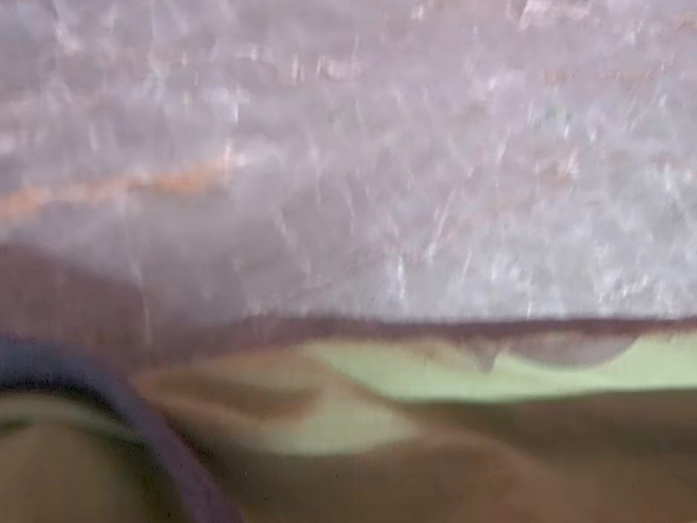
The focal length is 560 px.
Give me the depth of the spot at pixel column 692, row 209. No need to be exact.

That's 23cm.

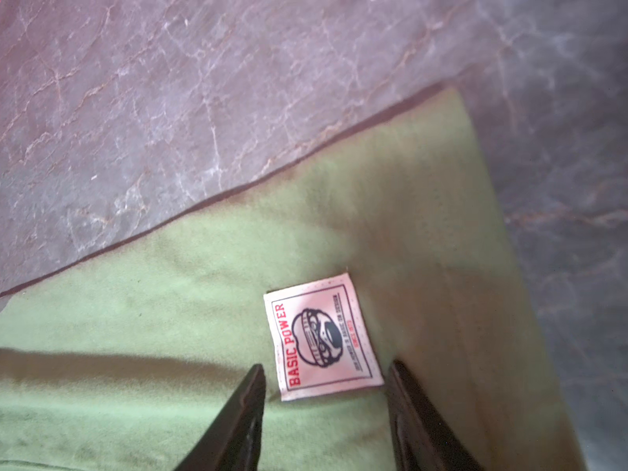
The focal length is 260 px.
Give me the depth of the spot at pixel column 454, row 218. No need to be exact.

That's 9cm.

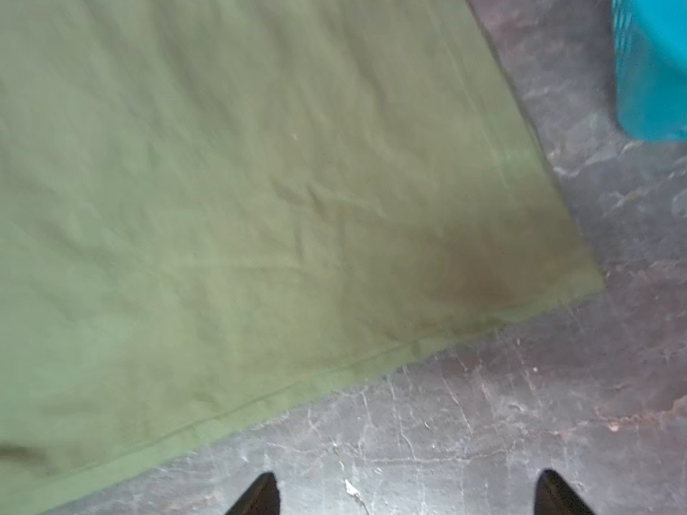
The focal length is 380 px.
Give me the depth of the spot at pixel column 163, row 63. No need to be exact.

That's 27cm.

